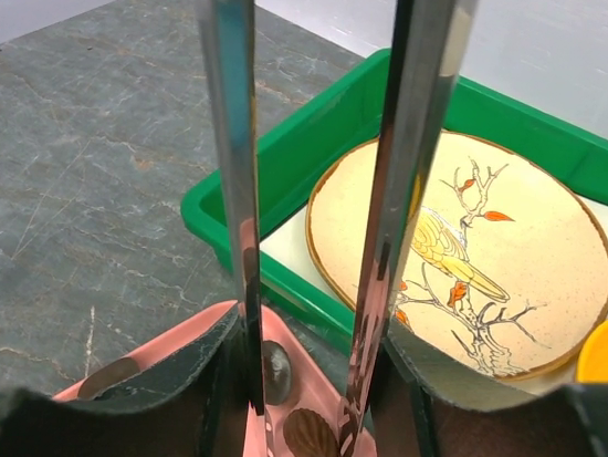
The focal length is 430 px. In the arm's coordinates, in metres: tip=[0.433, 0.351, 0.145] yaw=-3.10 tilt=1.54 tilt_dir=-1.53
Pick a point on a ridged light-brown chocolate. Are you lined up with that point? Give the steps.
Ridged light-brown chocolate: pixel (311, 440)
Going straight down, the gripper lands at: (296, 416)
Gap right in the picture ≈ 0.008 m
Gap up in the picture ≈ -0.012 m
Picture right, in the arm's axes = (cos(yaw), sin(yaw)) = (cos(-3.10), sin(-3.10)) = (-0.999, -0.042)
Picture up, in the arm's axes = (-sin(yaw), cos(yaw)) = (0.042, -0.999)
Move = gap right · picture right + gap up · picture up = 0.008 · (-0.999, -0.042) + (-0.012) · (0.042, -0.999) = (-0.008, 0.012) m
Target = tip + move = (0.433, 0.351) + (-0.008, 0.012) = (0.425, 0.363) m
Distance to move = √((-0.008)² + 0.012²) = 0.014 m
Lined up (within 0.02 m)? 0.014 < 0.02, so yes
